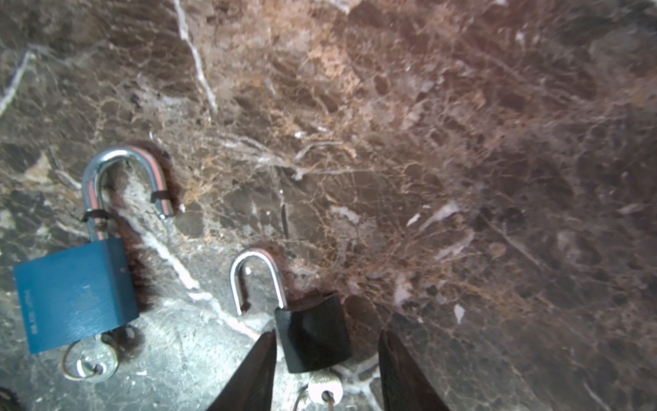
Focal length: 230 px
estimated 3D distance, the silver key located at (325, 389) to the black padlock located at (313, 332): 32mm.
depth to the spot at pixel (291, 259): 119mm.
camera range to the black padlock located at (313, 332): 106mm.
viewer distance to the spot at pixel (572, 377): 116mm.
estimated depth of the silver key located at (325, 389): 114mm.
